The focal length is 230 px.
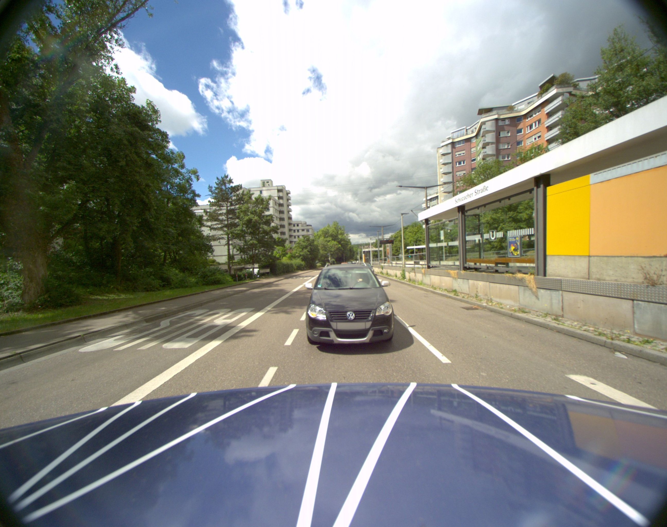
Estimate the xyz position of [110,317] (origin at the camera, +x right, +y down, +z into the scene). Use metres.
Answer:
(-7.29, 1.66, 7.62)

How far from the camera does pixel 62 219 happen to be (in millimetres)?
7864

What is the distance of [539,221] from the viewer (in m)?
5.56

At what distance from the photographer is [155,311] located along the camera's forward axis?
8.54 m

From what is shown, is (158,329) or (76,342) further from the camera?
(158,329)

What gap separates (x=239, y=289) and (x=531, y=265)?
14690 millimetres

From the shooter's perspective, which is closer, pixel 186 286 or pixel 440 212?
pixel 440 212

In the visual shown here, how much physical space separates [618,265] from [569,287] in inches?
36.5

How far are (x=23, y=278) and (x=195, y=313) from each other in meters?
7.86

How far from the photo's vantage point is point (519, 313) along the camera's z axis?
624 centimetres

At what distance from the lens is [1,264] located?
402 inches

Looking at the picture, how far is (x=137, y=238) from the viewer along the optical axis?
14168 millimetres

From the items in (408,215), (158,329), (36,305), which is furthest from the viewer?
(408,215)

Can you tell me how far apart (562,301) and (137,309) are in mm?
12778

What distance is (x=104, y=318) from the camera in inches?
295

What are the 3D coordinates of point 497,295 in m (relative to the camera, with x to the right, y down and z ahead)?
(4.95, 0.88, 7.12)

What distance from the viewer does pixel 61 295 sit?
27.8 ft

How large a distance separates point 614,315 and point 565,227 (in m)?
1.88

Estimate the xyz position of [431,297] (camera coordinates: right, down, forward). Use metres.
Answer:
(4.17, 1.36, 10.11)

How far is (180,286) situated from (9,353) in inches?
583

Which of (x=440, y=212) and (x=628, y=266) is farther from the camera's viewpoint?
(x=440, y=212)

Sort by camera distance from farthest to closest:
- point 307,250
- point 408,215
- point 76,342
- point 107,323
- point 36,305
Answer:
point 307,250
point 408,215
point 36,305
point 107,323
point 76,342

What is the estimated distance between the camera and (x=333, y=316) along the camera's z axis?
388cm
